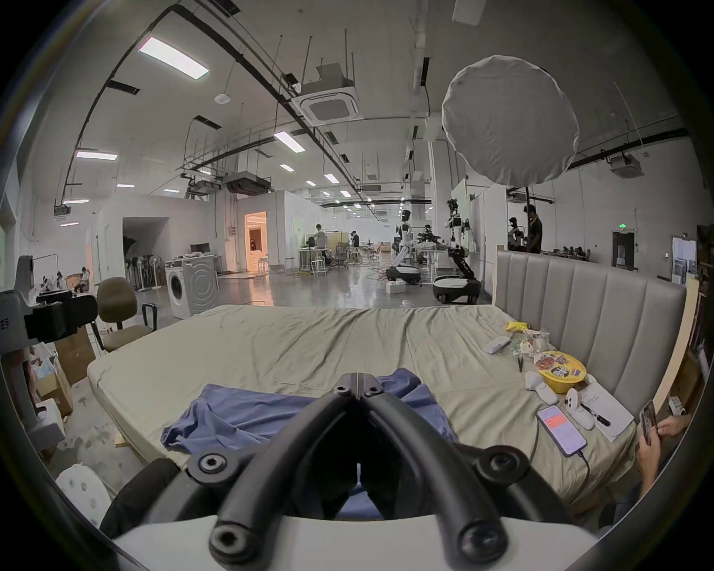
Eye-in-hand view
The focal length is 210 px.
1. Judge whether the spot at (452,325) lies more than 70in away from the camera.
no
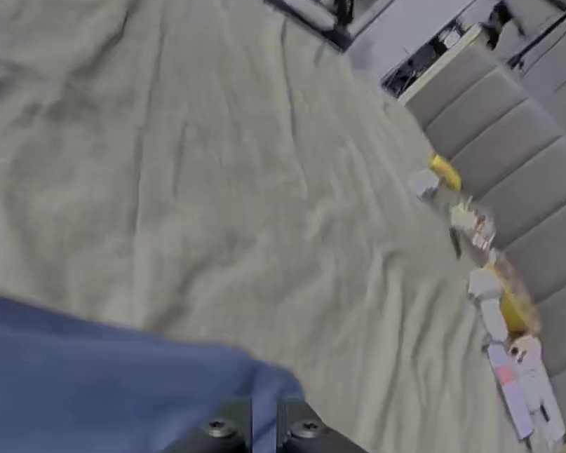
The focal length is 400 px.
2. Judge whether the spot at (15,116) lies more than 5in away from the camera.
yes
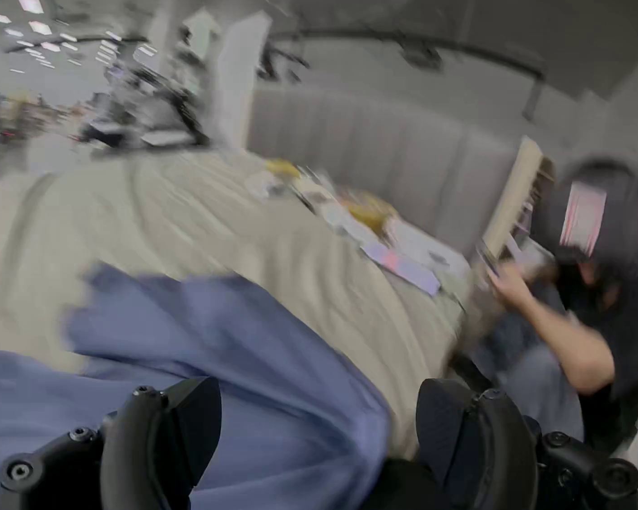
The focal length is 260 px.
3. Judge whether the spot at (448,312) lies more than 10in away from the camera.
yes
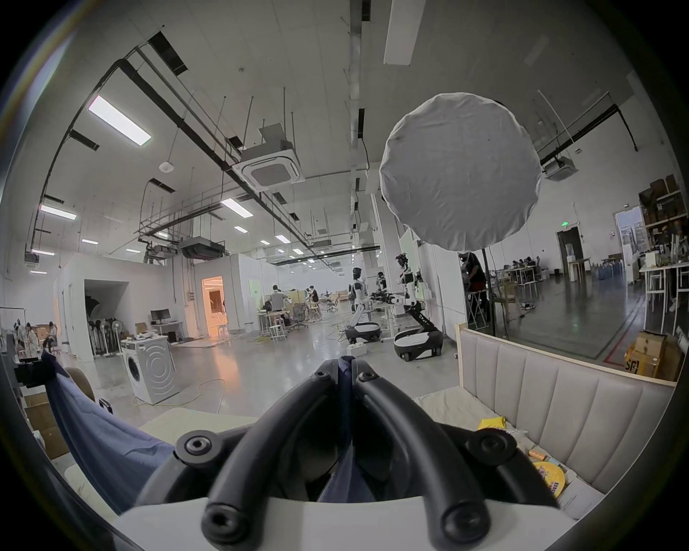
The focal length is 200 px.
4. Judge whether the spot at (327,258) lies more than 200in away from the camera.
yes
